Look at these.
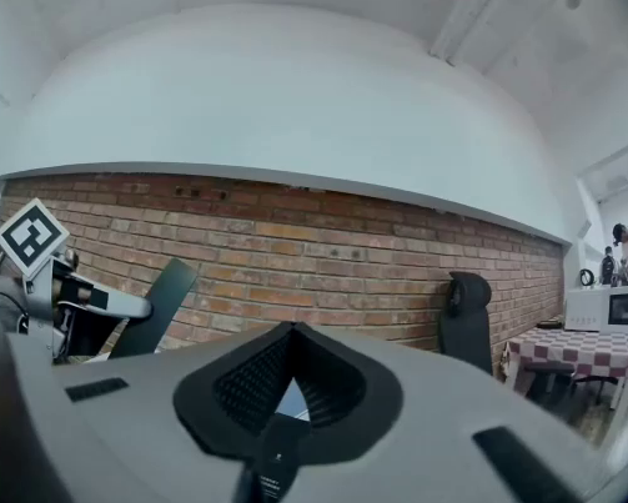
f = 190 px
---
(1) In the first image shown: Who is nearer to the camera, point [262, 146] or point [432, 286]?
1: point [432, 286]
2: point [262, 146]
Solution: 2
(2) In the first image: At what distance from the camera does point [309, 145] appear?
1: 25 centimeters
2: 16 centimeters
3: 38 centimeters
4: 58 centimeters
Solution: 4
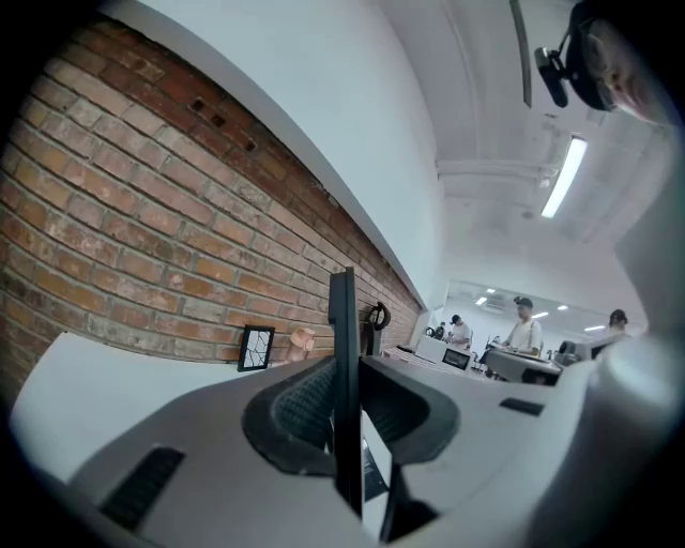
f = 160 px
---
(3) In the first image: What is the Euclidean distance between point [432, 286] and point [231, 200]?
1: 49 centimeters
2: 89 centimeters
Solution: 2
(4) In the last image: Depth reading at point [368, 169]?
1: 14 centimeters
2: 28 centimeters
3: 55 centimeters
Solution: 3
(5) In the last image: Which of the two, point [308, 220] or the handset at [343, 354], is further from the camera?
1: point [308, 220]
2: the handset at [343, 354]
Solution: 1
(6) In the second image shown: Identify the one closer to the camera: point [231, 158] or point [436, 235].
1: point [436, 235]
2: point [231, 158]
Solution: 2
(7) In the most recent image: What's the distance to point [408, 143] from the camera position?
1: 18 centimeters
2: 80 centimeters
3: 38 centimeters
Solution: 2
